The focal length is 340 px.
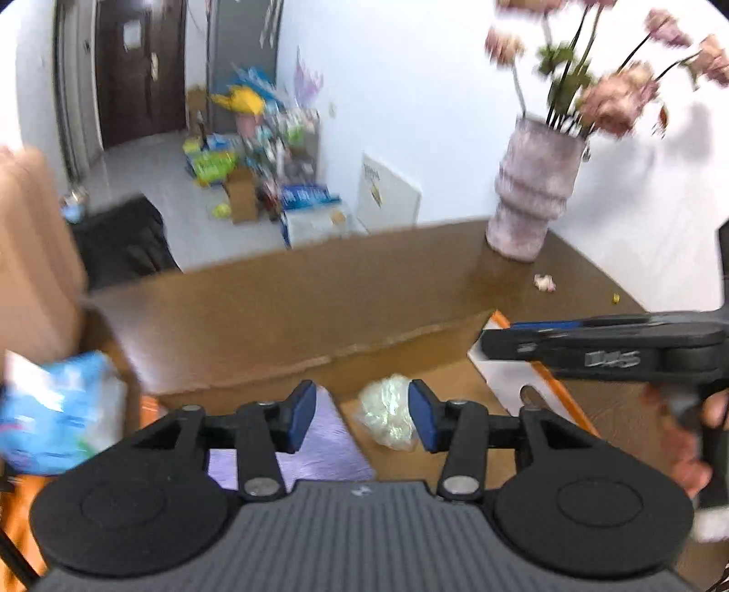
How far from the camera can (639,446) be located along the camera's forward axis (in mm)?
290

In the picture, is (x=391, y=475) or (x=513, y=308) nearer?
(x=391, y=475)

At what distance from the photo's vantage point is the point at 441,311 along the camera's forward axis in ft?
1.419

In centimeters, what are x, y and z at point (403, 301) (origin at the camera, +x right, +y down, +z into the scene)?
(5.2, -0.4, 43.8)

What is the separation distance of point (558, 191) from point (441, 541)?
1.796ft

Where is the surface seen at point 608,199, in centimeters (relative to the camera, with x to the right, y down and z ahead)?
(50.2, -21.5, 54.3)

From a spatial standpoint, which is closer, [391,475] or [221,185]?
[391,475]

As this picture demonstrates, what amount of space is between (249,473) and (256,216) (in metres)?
2.045

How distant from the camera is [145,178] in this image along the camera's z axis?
7.976ft

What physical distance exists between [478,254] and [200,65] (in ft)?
14.132

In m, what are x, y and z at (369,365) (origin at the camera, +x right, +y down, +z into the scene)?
(0.005, 0.054, 0.300)

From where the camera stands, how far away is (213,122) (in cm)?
231.2

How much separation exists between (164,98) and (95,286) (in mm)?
3781

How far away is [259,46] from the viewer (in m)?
1.994

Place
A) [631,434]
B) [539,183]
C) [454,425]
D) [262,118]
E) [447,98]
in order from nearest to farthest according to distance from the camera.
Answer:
[454,425], [631,434], [539,183], [447,98], [262,118]

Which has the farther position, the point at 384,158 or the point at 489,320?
the point at 384,158

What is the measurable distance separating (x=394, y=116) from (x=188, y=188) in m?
1.877

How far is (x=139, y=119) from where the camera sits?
3069 millimetres

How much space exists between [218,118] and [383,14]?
184.7 cm

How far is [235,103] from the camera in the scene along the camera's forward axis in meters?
1.986

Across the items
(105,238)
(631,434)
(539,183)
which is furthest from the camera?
(105,238)

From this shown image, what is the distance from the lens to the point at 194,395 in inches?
9.46

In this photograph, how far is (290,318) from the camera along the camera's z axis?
391 mm
